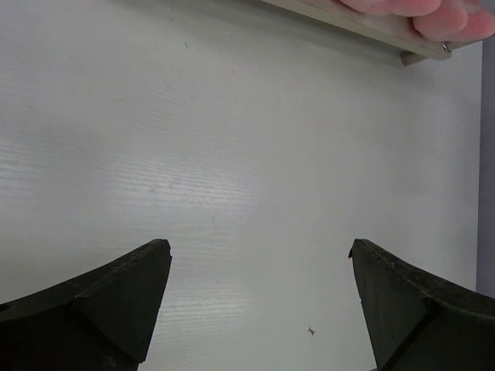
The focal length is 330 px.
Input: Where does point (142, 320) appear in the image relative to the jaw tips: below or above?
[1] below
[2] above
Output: 1
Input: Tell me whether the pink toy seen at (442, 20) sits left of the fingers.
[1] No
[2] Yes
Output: 1
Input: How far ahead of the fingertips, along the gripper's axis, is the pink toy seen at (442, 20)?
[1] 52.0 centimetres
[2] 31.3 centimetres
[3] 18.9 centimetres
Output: 2
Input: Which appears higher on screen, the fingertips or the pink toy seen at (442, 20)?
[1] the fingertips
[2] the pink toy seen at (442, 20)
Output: 2
